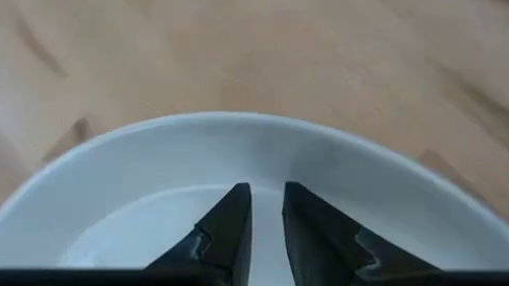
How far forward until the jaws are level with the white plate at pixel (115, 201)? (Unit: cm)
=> 2.5
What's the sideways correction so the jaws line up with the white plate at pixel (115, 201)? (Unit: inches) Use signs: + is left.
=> 2.4
